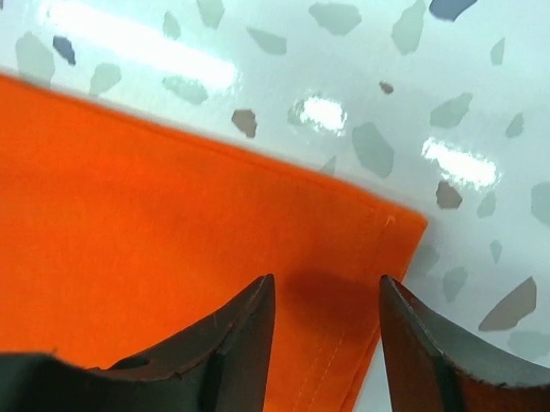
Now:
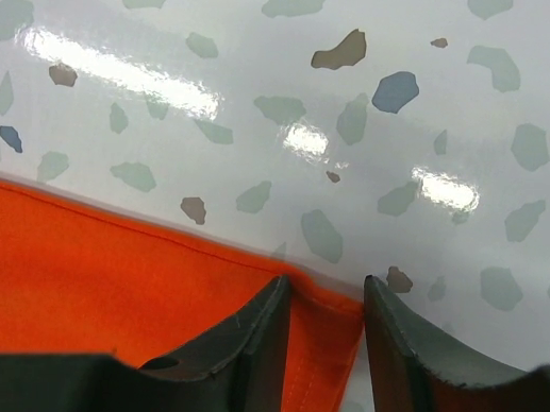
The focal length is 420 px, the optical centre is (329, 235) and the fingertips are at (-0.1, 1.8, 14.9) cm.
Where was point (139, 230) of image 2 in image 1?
[191, 144]
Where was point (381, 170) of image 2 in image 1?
[435, 81]
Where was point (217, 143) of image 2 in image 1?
[270, 54]
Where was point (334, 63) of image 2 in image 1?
out of view
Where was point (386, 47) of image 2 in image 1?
out of view
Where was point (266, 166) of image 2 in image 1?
[319, 77]
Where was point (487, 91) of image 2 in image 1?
out of view
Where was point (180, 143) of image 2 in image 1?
[233, 53]
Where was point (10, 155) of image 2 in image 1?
[63, 67]
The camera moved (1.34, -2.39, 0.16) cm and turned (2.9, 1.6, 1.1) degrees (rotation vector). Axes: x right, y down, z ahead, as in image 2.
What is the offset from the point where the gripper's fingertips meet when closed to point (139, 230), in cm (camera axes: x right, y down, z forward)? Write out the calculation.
In image 1: (191, 144)
Lens distortion: small
Corrected for the turn = (191, 144) rotated by (-2.9, -1.6, -1.1) degrees = (178, 168)
Parallax in y = 168 − 230 = -62 px
Pixels from centre = 168 − 235 = -67 px
Depth = (focal length × move down − pixels from centre × move ahead) / parallax = (420 × (-2.39) − (-67) × 0.16) / (-62) = (-1003.8 − (-10.72)) / (-62) = -993.08 / (-62) = 16.0 cm
Right of the camera = (x − centre x) × depth / focal length = (139 − 329) × 16.0 / 420 = -7.2 cm
Down from the camera = (y − centre y) × depth / focal length = (230 − 235) × 16.0 / 420 = -0.2 cm
From the fingertips = (right, down, depth) − fingertips = (-7.2, -0.2, 16.0) − (-0.1, 1.8, 14.9) = (-7.1, -2.0, 1.1) cm
Would the fingertips close on that exact spot? no
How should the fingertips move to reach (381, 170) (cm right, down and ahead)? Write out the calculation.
In image 1: (435, 81)
Lens distortion: small
Corrected for the turn = (435, 81) rotated by (-2.9, -1.6, -1.1) degrees = (418, 104)
Parallax in y = 104 − 170 = -66 px
Pixels from centre = 104 − 235 = -131 px
Depth = (focal length × move down − pixels from centre × move ahead) / parallax = (420 × (-2.39) − (-131) × 0.16) / (-66) = (-1003.8 − (-20.96)) / (-66) = -982.84 / (-66) = 14.9 cm
Right of the camera = (x − centre x) × depth / focal length = (381 − 329) × 14.9 / 420 = 1.8 cm
Down from the camera = (y − centre y) × depth / focal length = (170 − 235) × 14.9 / 420 = -2.3 cm
From the fingertips = (right, down, depth) − fingertips = (1.8, -2.3, 14.9) − (-0.1, 1.8, 14.9) = (1.9, -4.1, 0.0) cm
Would the fingertips close on that exact spot? no
